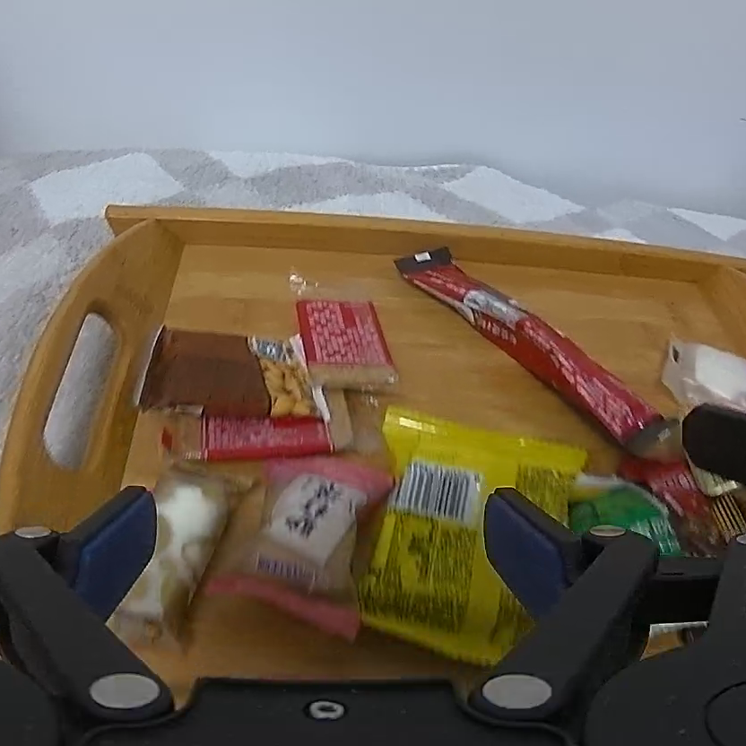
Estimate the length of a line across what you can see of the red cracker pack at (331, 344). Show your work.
Physical span ≈ 3.7 cm
Edge pixels: (301, 344), (387, 344)
Apparent span = 387 − 301 = 86 px
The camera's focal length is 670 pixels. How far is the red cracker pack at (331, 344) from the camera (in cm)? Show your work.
Distance = focal length × physical span / apparent span = 670 × 3.7 / 86 = 28.8 cm
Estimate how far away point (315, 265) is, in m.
0.340
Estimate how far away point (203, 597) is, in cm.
20.2
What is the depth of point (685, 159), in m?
0.484
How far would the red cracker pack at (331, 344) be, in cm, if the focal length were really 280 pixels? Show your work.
Distance = focal length × physical span / apparent span = 280 × 3.7 / 86 = 12.0 cm
